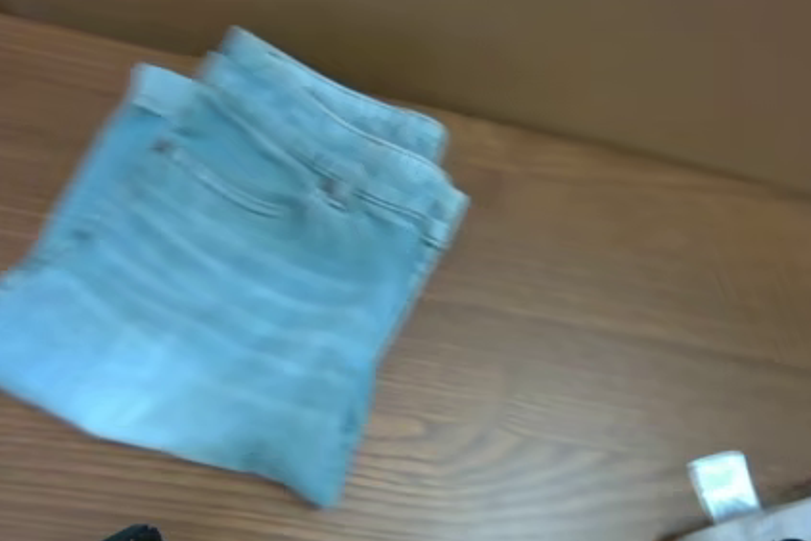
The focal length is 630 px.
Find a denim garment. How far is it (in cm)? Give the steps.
Position in the image: (188, 321)
Endpoints: (129, 441), (302, 67)
Apparent size = sqrt((302 - 129)^2 + (441 - 67)^2) = 412 px
Actual size ≈ 25.8 cm
Distance = focal length * actual size / apparent size = 630 * 25.8 / 412 = 39.5 cm
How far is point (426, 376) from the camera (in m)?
0.42
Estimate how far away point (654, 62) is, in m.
0.42
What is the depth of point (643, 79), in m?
0.44
